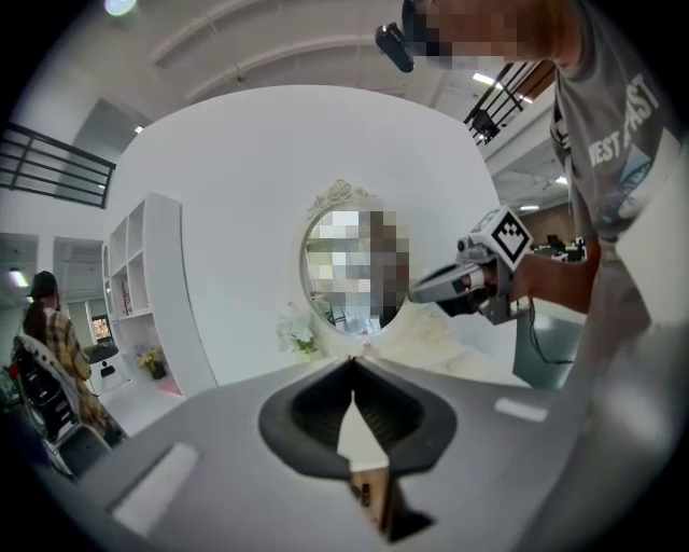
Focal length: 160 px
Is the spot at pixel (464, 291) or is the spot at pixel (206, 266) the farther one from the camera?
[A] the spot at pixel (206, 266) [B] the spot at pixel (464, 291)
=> A
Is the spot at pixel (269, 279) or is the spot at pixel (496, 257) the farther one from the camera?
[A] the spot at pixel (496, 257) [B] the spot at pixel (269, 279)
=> B
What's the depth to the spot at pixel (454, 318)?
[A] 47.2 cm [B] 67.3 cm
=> B
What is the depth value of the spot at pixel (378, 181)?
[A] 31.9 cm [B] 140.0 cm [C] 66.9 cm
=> C
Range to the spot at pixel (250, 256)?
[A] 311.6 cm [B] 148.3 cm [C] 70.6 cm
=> C
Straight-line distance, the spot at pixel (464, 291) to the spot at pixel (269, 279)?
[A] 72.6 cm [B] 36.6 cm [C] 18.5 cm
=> A
